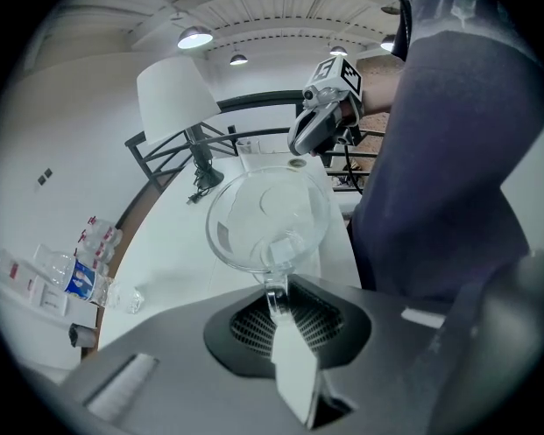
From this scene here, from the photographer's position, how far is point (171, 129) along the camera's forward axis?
20.7 centimetres

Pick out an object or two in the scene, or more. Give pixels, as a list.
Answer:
- cup (267, 220)

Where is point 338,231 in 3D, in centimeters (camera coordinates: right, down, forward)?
(13.7, 3.0, 25.3)

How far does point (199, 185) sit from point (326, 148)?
1.290 ft

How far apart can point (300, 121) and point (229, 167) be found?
34.7 cm

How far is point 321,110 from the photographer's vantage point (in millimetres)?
169

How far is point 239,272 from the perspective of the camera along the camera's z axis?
0.232 m

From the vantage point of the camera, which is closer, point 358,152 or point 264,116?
point 358,152

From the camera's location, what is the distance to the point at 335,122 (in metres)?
0.167

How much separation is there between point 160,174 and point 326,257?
1450mm

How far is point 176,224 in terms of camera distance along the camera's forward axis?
0.323 m

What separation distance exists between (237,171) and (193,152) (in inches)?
6.43

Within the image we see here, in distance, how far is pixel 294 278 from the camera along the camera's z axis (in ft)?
0.321

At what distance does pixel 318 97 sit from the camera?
0.169m

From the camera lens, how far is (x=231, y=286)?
21.7 cm

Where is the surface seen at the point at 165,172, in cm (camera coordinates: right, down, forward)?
(-98.0, -39.7, 99.4)

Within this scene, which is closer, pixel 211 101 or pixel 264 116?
pixel 211 101

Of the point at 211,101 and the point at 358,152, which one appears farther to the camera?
the point at 358,152
